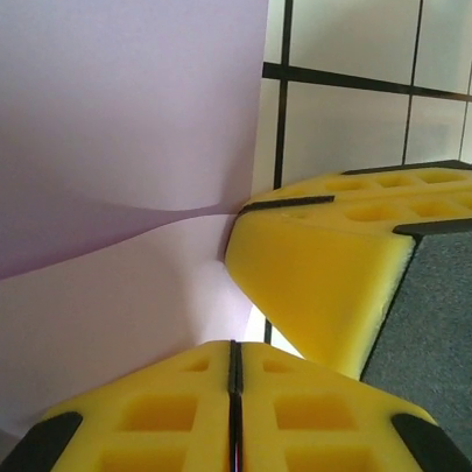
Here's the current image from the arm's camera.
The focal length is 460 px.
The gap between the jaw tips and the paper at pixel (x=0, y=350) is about 0.04 meters.
